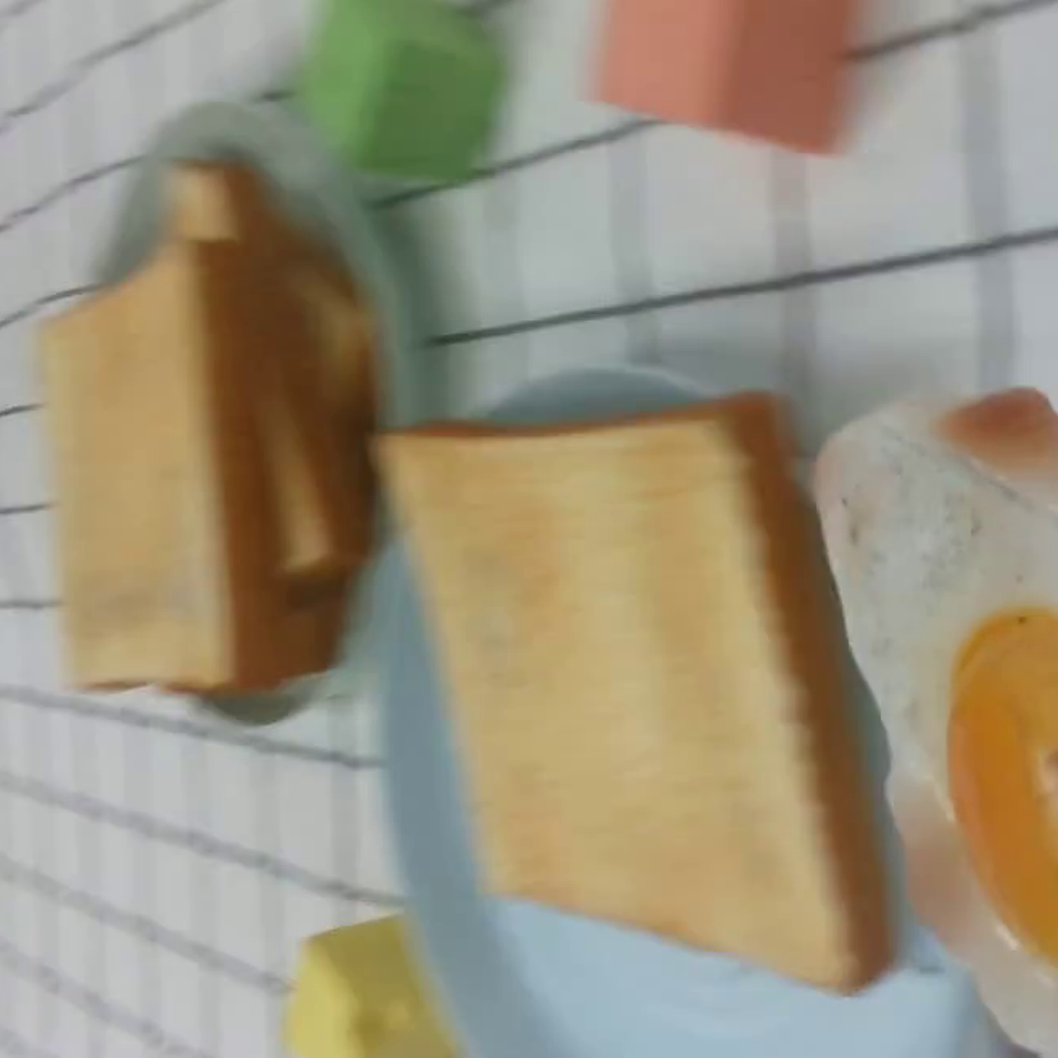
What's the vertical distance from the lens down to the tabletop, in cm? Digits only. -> 22.4
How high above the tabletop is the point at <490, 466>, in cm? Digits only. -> 3.7
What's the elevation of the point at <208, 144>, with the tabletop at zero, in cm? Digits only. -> 1.6
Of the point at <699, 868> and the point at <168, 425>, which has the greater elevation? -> point at <168, 425>
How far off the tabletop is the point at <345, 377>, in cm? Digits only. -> 1.9
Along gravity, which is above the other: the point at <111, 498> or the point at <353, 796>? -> point at <111, 498>
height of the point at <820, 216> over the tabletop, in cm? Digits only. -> 0.0
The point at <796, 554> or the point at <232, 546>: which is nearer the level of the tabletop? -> point at <796, 554>
